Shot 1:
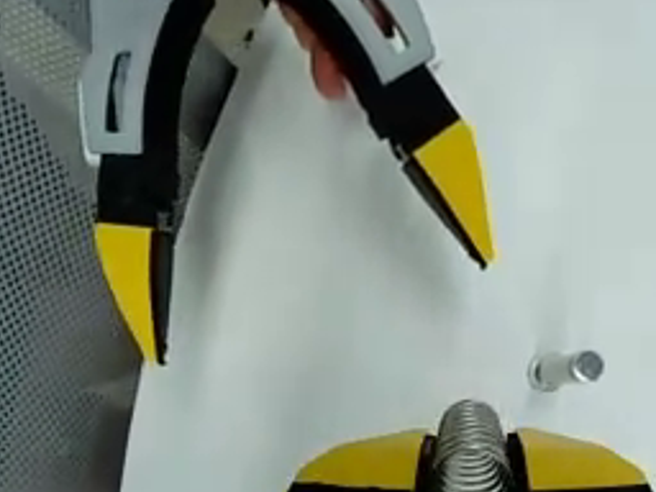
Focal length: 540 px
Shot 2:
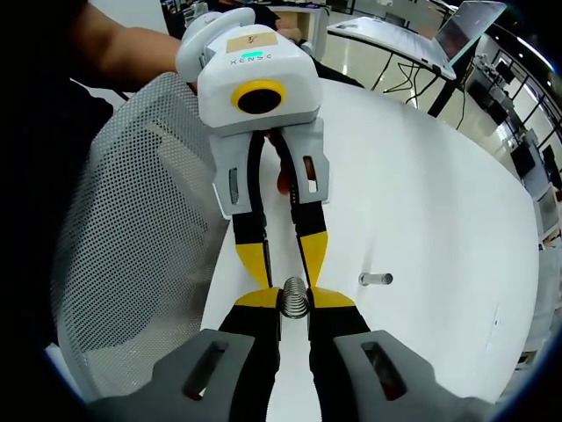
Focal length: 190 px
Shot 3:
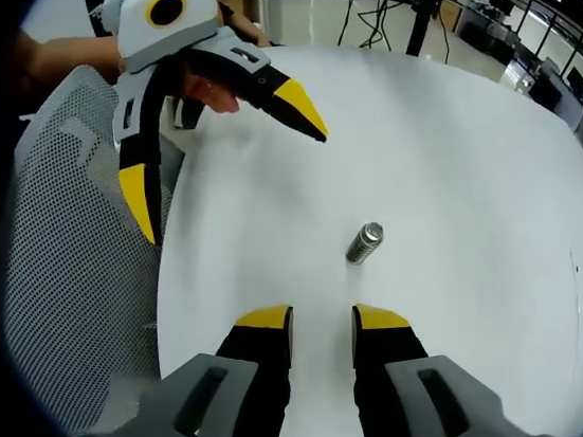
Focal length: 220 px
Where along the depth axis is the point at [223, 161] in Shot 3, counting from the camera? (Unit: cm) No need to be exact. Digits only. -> 23
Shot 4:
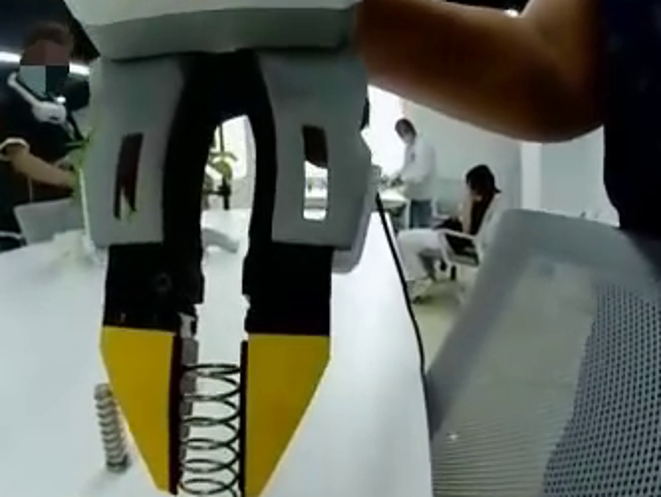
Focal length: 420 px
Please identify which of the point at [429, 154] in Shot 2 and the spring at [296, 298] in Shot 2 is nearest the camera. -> spring at [296, 298] in Shot 2
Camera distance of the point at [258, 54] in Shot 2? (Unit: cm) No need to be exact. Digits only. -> 6
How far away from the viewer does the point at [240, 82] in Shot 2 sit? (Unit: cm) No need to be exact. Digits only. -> 7
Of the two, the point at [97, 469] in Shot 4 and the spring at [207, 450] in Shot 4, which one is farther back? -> point at [97, 469] in Shot 4
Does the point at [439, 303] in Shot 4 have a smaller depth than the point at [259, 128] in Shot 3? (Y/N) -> N
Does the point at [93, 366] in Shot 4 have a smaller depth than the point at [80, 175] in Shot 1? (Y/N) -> N
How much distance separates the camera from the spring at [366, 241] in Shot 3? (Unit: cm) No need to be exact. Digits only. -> 13
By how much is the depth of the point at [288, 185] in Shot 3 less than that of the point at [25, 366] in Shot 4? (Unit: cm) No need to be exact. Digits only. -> 12
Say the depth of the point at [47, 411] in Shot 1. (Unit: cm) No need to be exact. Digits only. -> 26
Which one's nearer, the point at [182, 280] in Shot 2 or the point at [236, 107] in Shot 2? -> point at [236, 107] in Shot 2
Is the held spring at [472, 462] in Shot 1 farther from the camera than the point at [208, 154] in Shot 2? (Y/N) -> N
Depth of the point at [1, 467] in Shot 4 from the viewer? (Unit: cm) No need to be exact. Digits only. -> 18
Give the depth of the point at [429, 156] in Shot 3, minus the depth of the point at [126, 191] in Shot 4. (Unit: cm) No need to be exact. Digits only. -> 11
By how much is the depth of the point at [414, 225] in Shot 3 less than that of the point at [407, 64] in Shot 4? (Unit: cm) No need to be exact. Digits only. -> 6
